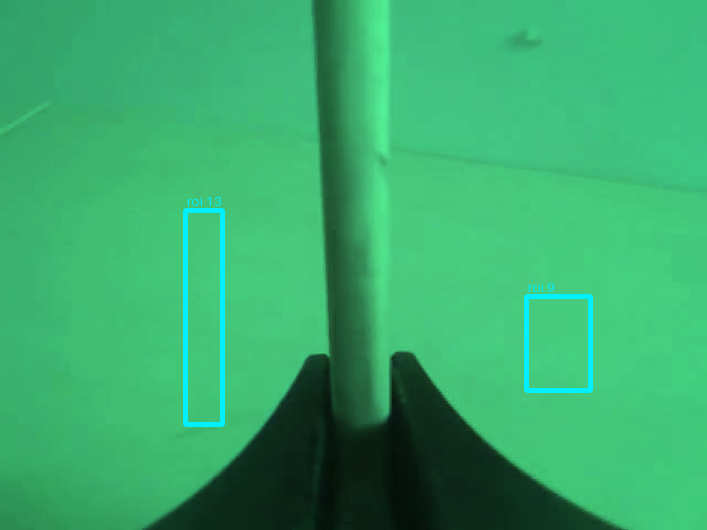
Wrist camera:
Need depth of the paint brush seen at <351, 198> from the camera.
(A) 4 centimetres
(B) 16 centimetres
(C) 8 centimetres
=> (C) 8 centimetres
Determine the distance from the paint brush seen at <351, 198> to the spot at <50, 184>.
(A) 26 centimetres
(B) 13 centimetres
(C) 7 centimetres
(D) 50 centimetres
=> (D) 50 centimetres
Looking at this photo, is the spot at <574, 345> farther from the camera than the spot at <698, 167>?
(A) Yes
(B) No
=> (B) No
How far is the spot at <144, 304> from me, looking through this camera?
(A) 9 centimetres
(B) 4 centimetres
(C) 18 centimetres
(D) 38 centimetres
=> (D) 38 centimetres
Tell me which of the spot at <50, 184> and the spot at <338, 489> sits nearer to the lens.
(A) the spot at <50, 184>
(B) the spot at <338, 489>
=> (B) the spot at <338, 489>
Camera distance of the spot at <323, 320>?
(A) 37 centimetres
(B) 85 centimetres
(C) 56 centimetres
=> (A) 37 centimetres
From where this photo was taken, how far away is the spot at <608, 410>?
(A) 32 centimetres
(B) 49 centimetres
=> (A) 32 centimetres
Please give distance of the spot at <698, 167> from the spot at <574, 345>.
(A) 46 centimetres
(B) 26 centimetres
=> (B) 26 centimetres
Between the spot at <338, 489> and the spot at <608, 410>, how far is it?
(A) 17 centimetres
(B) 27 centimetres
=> (B) 27 centimetres
